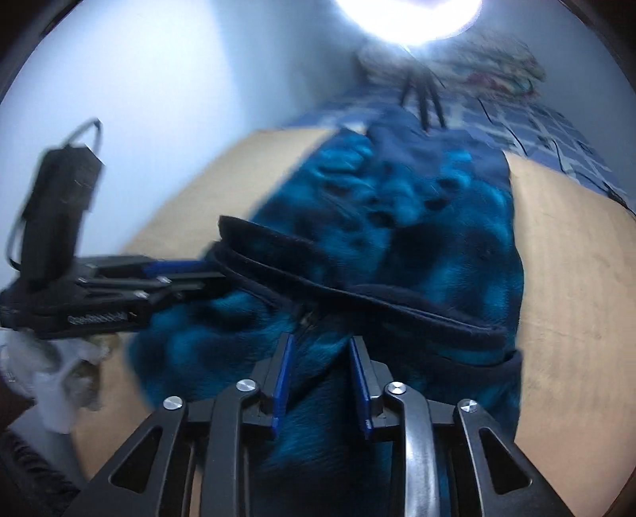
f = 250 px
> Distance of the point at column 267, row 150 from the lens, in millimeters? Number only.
436
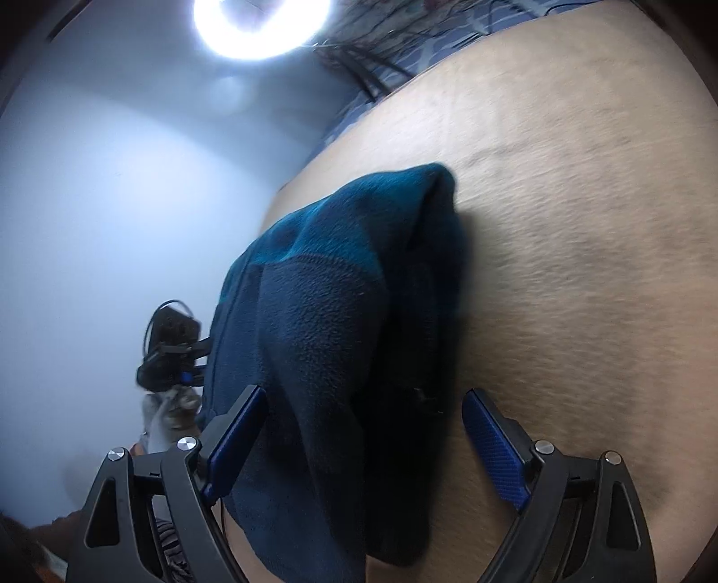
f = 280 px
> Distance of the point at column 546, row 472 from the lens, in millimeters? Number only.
52
